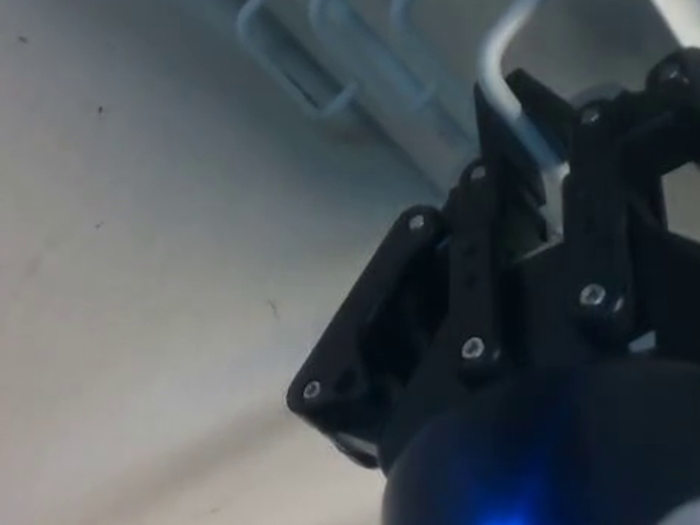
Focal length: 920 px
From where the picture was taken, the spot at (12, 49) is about 450 millimeters away.
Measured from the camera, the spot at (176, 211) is 498 millimeters away.
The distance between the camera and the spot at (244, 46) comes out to 490 millimeters.
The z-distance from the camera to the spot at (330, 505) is 579 millimeters.
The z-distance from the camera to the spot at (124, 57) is 470 millimeters.
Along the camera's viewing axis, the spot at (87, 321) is 495 millimeters out.
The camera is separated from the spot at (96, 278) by 491 millimeters.
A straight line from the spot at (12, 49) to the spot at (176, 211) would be 111 millimeters long.
